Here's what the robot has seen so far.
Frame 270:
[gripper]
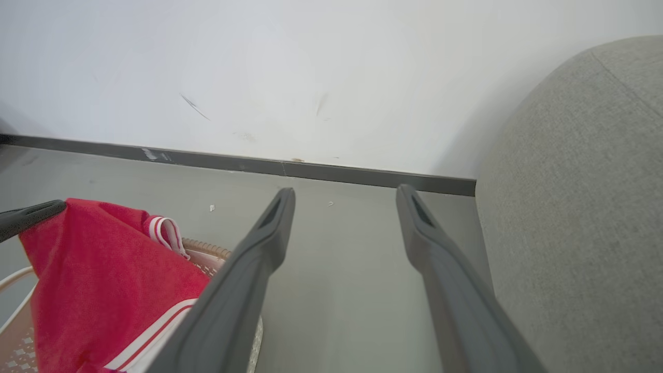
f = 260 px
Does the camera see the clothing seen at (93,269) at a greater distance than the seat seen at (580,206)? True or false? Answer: True.
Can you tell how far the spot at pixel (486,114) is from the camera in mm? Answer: 367mm.
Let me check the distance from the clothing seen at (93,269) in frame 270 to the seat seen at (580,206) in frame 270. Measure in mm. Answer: 406mm.
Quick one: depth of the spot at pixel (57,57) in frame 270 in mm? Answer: 452mm.
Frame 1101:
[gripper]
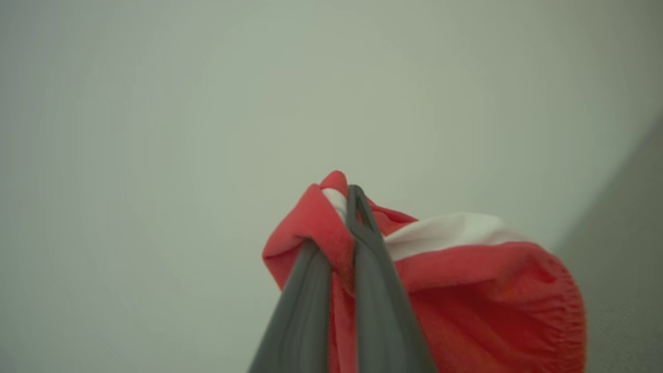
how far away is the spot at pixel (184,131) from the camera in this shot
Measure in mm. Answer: 317mm.
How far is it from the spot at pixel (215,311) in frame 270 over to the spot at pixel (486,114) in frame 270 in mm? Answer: 418mm.
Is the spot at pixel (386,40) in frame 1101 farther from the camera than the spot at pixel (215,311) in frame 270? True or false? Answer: True.
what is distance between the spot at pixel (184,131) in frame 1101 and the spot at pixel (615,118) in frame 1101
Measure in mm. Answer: 829mm.
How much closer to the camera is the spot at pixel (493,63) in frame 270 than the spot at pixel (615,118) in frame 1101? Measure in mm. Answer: 209mm.
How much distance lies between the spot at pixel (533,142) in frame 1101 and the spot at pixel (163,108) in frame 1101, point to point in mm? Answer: 592mm.
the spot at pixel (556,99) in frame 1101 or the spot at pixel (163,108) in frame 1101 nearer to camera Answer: The spot at pixel (163,108) in frame 1101.
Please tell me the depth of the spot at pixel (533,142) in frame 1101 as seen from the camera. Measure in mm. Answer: 454mm.
